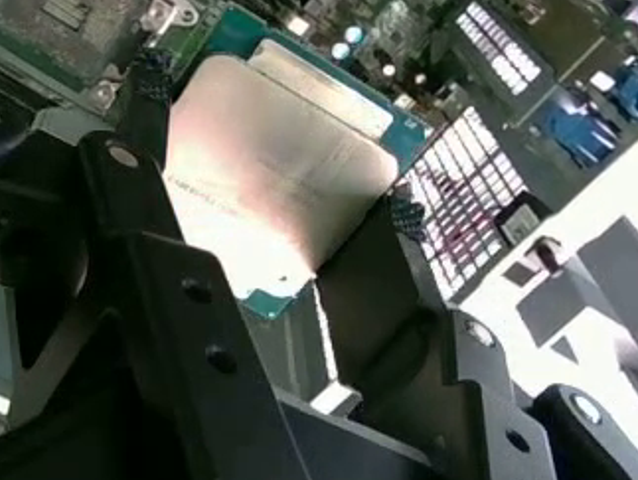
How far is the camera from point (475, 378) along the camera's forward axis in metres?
0.11

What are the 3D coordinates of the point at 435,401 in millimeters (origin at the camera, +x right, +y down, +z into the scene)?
(15, 22, 108)

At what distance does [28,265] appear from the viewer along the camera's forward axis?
102 millimetres

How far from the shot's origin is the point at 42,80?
35.3 centimetres

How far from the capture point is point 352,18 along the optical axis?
0.36 meters

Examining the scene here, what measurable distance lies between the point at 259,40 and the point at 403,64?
0.822 feet

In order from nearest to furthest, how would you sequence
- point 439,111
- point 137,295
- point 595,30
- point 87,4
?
point 137,295 < point 595,30 < point 87,4 < point 439,111

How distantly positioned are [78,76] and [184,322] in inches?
11.95

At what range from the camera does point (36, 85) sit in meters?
0.36

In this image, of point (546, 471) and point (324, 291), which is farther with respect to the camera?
point (324, 291)

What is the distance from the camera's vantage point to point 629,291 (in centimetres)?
39.8

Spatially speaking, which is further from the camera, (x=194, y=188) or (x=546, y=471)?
(x=194, y=188)

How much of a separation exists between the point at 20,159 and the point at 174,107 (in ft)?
0.12

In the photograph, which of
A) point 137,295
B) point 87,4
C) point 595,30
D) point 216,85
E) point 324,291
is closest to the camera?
point 137,295

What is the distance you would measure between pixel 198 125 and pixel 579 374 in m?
0.44

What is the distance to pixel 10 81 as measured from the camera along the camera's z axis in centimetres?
35.1

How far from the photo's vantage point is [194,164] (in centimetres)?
13.9

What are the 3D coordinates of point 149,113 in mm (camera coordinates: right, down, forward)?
(-28, -21, 126)

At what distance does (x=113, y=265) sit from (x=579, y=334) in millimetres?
455

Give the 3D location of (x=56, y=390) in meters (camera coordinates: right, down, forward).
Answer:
(-0.031, 0.018, 0.091)

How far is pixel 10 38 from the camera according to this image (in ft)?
1.12

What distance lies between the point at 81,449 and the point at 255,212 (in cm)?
8.1

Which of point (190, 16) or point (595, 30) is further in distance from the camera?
point (190, 16)
